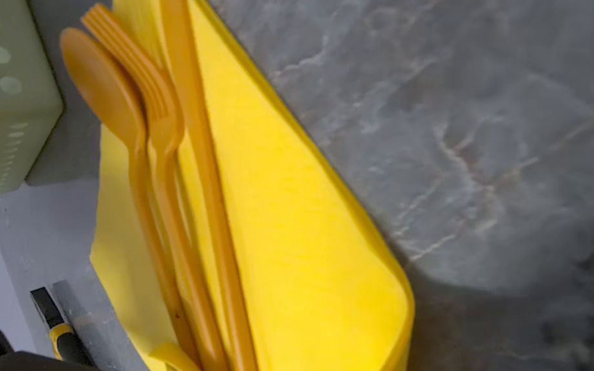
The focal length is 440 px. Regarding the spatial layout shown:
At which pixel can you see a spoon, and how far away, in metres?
(107, 76), 0.173 metres

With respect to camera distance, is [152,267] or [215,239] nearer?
[215,239]

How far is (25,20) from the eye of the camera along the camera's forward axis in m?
0.265

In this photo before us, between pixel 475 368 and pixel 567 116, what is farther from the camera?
pixel 475 368

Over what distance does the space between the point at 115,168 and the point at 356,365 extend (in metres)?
0.158

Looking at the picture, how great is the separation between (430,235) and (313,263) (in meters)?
0.040

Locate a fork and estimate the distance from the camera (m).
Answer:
[151, 92], 0.170 m

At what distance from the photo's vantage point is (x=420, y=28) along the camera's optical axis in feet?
0.284

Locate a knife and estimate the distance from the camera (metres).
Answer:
[191,82], 0.146 metres

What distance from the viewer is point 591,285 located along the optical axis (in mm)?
70

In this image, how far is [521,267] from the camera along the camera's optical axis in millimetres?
79

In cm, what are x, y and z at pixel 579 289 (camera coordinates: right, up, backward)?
(5.1, -1.7, -7.1)

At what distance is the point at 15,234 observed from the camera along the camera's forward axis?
0.512 metres

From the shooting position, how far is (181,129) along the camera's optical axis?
162 mm

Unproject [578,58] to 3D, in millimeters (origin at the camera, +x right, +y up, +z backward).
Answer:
(45, 19, -66)

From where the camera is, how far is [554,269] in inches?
2.92

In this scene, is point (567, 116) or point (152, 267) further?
point (152, 267)

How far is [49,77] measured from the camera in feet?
0.869

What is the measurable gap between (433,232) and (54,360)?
0.176m

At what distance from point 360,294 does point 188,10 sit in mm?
95
